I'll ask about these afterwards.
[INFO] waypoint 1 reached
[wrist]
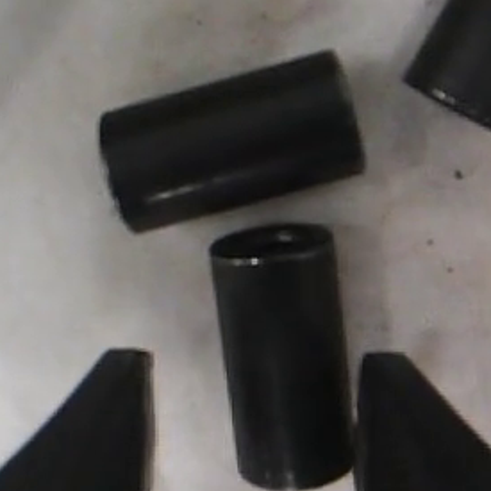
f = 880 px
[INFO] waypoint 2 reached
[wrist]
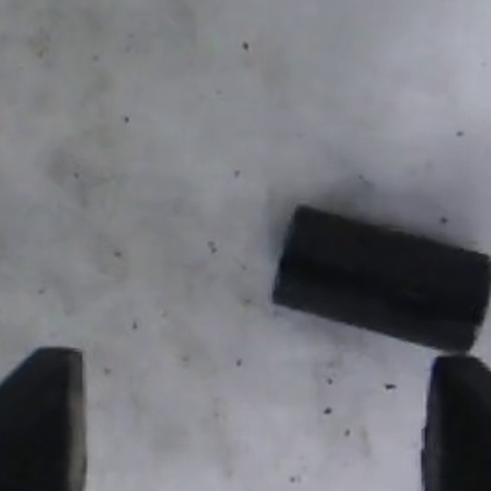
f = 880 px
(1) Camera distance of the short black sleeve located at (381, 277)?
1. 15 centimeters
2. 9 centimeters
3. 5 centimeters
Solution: 1
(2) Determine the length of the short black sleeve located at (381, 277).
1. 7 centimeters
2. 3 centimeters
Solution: 2
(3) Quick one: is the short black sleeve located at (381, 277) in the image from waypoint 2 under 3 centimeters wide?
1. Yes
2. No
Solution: 1
